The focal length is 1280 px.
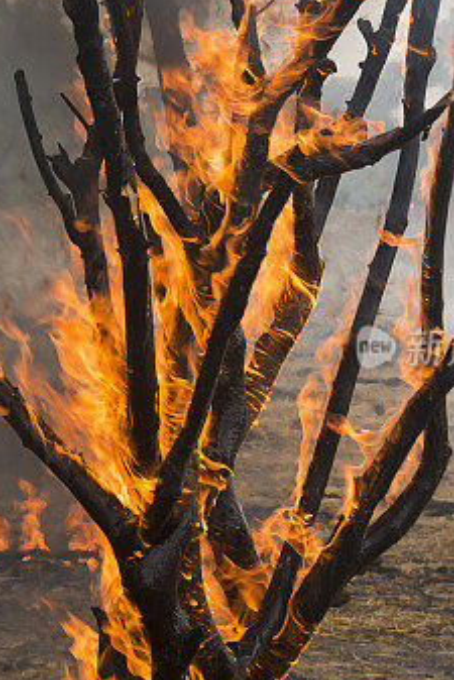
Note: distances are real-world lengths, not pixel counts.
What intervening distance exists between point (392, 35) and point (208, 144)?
64cm

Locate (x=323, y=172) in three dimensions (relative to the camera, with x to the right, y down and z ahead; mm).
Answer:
(200, -348, 2673)

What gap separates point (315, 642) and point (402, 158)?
489 centimetres

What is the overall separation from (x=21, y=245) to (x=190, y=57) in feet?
60.4

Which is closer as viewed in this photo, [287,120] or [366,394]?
[287,120]

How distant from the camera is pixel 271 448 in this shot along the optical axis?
15099 millimetres

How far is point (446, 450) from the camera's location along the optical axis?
126 inches

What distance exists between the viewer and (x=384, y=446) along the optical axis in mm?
3016

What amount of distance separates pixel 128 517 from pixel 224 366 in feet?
1.88

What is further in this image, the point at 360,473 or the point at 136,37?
the point at 360,473

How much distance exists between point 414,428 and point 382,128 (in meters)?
0.79

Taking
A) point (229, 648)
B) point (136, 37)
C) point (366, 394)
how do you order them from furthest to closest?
1. point (366, 394)
2. point (229, 648)
3. point (136, 37)

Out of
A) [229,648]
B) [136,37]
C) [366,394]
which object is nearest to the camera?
[136,37]

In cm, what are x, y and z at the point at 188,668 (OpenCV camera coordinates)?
(-8, 70, 272)

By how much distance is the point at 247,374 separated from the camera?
321 centimetres

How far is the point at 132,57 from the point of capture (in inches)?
98.1

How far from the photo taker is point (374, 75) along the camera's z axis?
11.0ft

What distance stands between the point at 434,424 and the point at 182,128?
944 millimetres

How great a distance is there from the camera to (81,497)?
8.30 ft

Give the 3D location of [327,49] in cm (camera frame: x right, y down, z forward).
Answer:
(21, -62, 274)

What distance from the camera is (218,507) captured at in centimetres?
316

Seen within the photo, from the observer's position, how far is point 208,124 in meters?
3.00

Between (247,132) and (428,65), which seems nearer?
(247,132)
